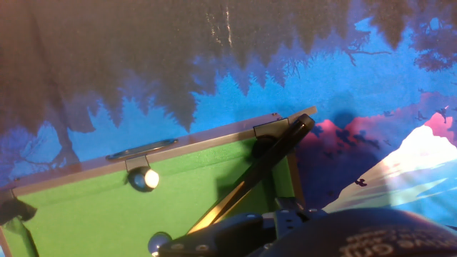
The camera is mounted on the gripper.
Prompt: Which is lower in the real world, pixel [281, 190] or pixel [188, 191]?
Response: pixel [188, 191]

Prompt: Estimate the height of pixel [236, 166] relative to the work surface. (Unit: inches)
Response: 2.1

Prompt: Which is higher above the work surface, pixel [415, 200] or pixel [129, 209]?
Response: pixel [129, 209]

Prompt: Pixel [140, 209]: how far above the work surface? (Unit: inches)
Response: 2.0

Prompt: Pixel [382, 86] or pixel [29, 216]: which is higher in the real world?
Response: pixel [29, 216]

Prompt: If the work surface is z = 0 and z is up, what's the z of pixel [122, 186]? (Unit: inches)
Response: 2.0

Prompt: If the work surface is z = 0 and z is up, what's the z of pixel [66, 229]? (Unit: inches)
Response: 2.0

